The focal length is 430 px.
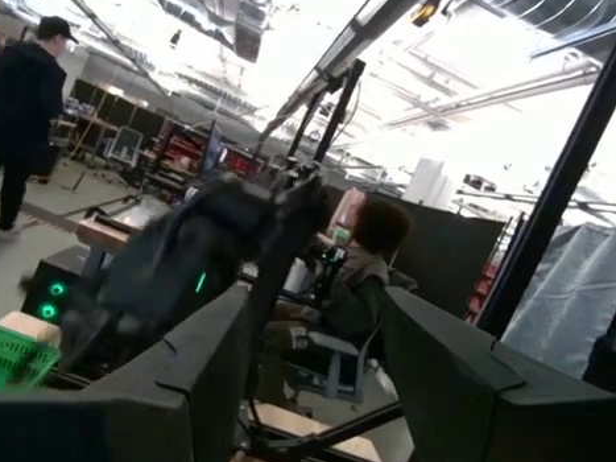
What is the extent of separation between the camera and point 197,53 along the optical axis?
17.690ft

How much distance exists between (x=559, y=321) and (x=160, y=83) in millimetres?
5046

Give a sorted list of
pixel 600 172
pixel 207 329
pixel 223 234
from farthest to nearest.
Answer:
pixel 600 172 → pixel 223 234 → pixel 207 329

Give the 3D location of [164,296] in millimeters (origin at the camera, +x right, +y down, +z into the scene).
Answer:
(-98, 45, 286)

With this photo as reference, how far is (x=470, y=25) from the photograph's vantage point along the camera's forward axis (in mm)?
3629

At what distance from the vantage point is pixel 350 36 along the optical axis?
289.9 centimetres

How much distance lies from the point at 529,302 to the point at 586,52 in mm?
1503

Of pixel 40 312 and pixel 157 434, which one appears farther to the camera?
pixel 40 312

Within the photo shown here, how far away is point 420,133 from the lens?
5430mm

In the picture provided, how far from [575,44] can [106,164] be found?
16.631 feet

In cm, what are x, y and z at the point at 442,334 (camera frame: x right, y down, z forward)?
(2.4, 1.9, 7.9)

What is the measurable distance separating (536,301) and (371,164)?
126.89 inches

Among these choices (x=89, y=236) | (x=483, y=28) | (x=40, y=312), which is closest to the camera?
(x=89, y=236)

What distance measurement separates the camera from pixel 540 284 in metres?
2.704

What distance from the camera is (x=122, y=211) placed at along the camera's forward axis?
1995 millimetres

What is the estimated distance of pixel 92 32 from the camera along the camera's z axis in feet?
17.014

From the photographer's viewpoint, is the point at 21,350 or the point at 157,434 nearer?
the point at 157,434

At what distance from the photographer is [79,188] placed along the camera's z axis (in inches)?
217.60

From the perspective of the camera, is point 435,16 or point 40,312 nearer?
point 40,312

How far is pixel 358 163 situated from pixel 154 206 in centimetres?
360.4

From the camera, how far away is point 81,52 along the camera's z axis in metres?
5.224

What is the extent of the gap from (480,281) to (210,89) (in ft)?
13.161

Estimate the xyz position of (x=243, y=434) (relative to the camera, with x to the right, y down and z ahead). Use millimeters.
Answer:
(-105, 328, 677)
